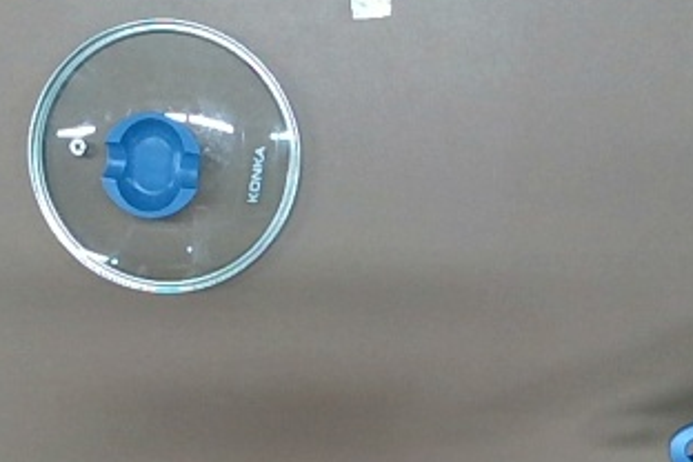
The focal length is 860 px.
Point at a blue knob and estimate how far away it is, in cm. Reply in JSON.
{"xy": [154, 152], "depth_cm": 50.2}
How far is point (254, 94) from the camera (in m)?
0.536
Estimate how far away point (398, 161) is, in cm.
54.7
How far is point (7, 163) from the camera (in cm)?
55.1
